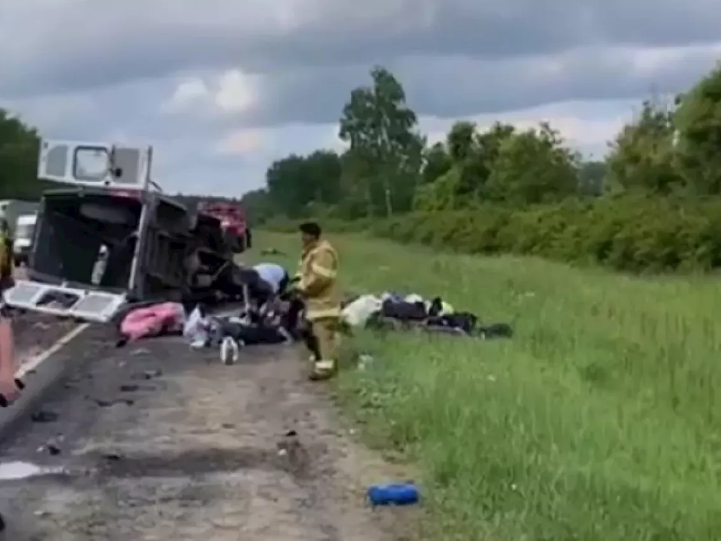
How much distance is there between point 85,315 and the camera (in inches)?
878

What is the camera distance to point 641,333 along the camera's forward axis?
20928 mm

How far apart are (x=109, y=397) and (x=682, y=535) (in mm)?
8059

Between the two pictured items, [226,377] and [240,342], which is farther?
[240,342]

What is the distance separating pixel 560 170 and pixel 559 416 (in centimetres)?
6307

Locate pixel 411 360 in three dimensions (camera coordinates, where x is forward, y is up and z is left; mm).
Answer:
(16363, -923, -522)

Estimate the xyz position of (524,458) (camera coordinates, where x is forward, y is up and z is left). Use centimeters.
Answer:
(1016, -120, -104)

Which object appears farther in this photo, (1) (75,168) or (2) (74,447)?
(1) (75,168)

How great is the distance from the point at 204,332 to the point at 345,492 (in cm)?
1005

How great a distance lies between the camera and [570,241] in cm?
5041

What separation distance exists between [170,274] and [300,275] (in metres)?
8.25

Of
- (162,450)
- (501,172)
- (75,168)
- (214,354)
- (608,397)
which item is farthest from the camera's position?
(501,172)

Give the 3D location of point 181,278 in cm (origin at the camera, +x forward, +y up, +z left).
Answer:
(2498, -12, 280)

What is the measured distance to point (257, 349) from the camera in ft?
63.2

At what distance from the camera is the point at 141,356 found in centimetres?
1875

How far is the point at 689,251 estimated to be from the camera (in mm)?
42802

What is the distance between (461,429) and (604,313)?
44.7 feet

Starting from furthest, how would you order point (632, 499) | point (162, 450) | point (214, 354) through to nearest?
point (214, 354)
point (162, 450)
point (632, 499)

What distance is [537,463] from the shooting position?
396 inches

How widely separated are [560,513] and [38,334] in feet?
48.1

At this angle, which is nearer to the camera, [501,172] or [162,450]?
[162,450]

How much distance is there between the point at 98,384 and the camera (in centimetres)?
1617

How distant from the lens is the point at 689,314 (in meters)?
24.5
